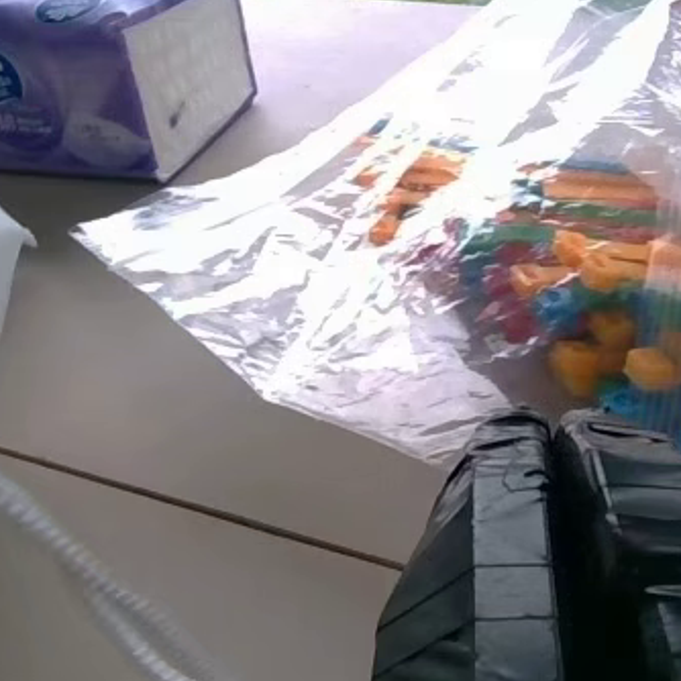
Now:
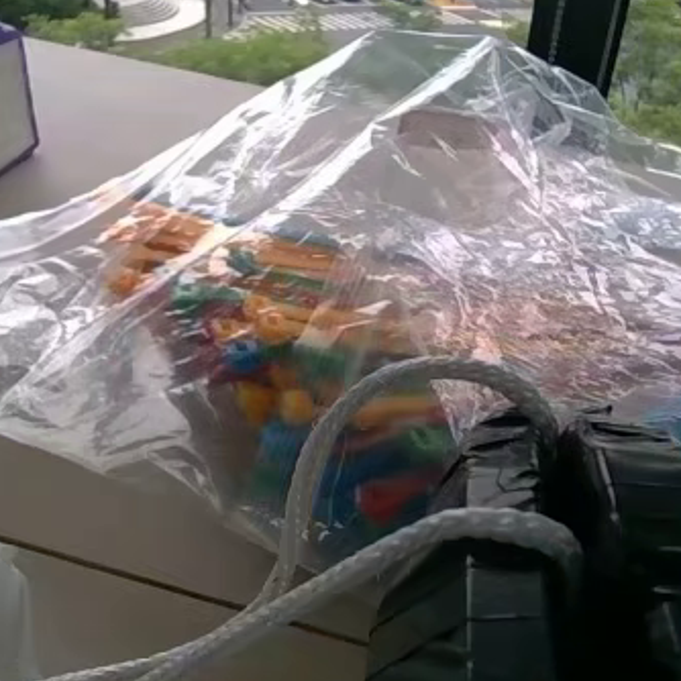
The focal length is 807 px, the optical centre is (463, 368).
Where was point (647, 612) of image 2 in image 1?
on the gripper
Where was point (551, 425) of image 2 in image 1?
on the gripper
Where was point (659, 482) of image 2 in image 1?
on the gripper
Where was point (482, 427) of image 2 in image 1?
on the gripper
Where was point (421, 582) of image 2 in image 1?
on the gripper
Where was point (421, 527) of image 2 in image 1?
on the gripper
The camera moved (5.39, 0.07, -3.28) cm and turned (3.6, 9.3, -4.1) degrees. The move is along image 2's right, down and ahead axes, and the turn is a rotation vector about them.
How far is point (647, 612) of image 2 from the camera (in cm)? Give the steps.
Match in image 1: it moves with the camera, so can't triangulate
Depth by eye ~ 6.0 cm
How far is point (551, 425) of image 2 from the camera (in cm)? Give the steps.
Match in image 1: it moves with the camera, so can't triangulate
Depth by eye ~ 8.8 cm
